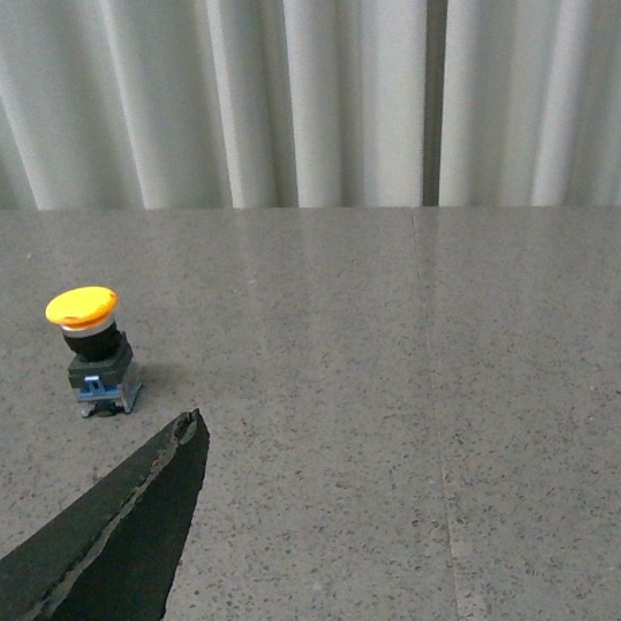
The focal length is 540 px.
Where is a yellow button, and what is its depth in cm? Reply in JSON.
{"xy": [81, 307], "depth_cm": 30.9}
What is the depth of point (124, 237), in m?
0.590
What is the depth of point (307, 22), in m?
0.586
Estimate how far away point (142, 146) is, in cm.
64.2
